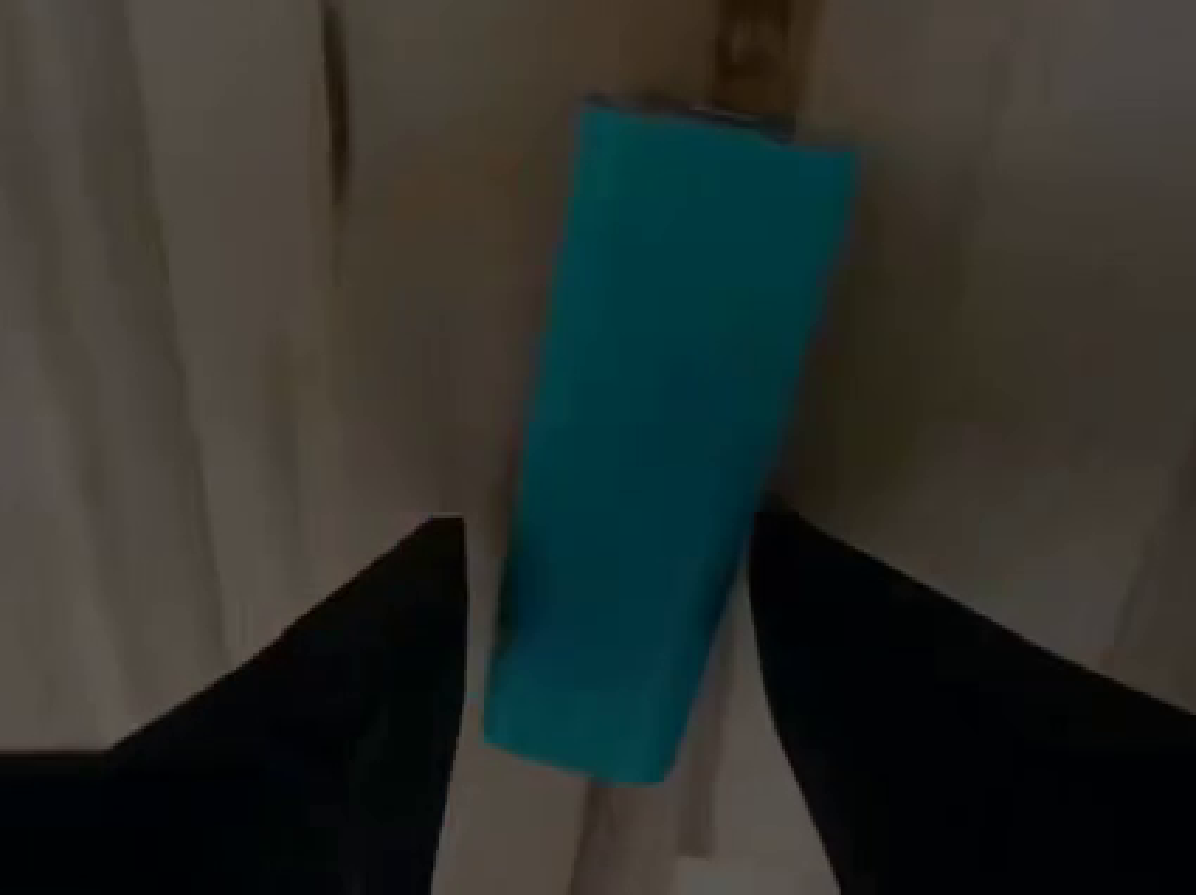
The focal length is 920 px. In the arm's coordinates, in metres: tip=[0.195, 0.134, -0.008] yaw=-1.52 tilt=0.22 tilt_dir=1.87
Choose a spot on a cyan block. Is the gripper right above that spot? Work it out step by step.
Cyan block: pixel (671, 417)
Spot straight below the gripper: (619, 555)
Gap right in the picture ≈ 0.006 m
Gap up in the picture ≈ 0.027 m
Picture right, in the arm's axes = (cos(yaw), sin(yaw)) = (cos(-1.52), sin(-1.52)) = (0.051, -0.999)
Picture up, in the arm's axes = (-sin(yaw), cos(yaw)) = (0.999, 0.051)
Move = gap right × picture right + gap up × picture up = 0.006 × (0.051, -0.999) + 0.027 × (0.999, 0.051) = (0.027, -0.005) m
Goal = tip + move = (0.195, 0.134) + (0.027, -0.005) = (0.222, 0.129) m
Distance to move = √(0.027² + (-0.005)²) = 0.027 m
Lined up (within 0.02 m)? 0.027 ≥ 0.02, so no
